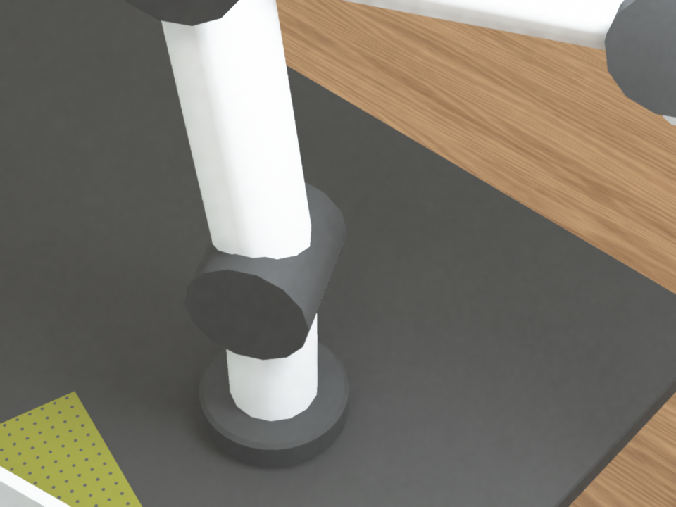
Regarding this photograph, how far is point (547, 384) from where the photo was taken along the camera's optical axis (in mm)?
1254

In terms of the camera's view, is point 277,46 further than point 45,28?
No

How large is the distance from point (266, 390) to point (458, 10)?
0.42 meters

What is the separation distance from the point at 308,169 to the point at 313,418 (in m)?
0.37

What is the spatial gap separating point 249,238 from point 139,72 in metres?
0.62

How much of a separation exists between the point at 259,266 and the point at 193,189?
42.9 cm

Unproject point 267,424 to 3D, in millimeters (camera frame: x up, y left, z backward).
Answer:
(-151, 62, -1178)

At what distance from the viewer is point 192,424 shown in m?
1.22

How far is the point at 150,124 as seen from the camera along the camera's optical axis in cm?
151.0

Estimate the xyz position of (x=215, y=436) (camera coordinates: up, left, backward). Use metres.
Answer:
(-0.164, 0.110, -1.190)

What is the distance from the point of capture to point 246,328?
1068mm

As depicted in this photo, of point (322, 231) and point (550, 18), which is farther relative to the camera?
point (322, 231)

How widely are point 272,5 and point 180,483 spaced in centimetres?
46.8

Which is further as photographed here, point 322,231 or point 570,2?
point 322,231

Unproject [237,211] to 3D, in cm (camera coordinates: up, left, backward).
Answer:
(3.1, 7.5, -99.9)

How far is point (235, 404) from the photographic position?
119.2cm

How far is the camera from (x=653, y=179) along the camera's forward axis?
2.66m

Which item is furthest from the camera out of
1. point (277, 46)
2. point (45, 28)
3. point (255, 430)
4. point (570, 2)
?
point (45, 28)

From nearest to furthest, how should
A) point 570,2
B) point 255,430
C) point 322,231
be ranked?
1. point 570,2
2. point 322,231
3. point 255,430

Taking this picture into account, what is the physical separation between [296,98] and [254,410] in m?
0.49

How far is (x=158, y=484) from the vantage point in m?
1.18

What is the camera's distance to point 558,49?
2.95 m

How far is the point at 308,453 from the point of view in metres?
1.18
